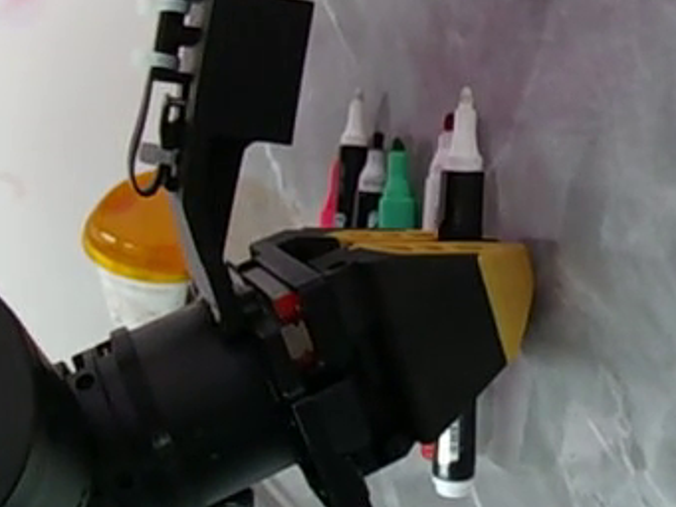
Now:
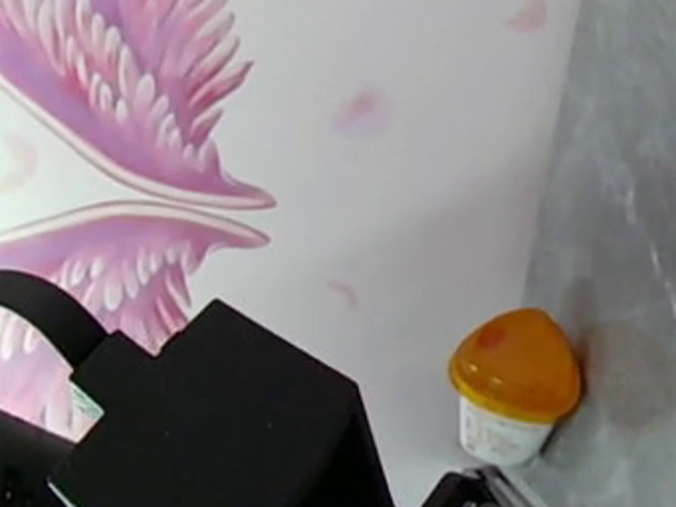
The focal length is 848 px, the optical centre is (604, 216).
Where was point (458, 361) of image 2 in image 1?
[90, 231]
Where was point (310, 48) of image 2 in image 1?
out of view
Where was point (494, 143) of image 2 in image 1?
[142, 18]
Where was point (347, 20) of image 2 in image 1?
out of view
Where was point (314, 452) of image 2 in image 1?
on the gripper
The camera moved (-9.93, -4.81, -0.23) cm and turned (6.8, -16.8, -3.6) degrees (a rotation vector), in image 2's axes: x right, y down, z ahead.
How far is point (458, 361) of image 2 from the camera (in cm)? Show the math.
Match in image 1: (90, 231)
Lens distortion: too large to triangulate
Depth by eye ≈ 59.2 cm
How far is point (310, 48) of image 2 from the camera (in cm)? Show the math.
Match in image 1: out of view, so can't triangulate
Depth by eye ≈ 71.9 cm
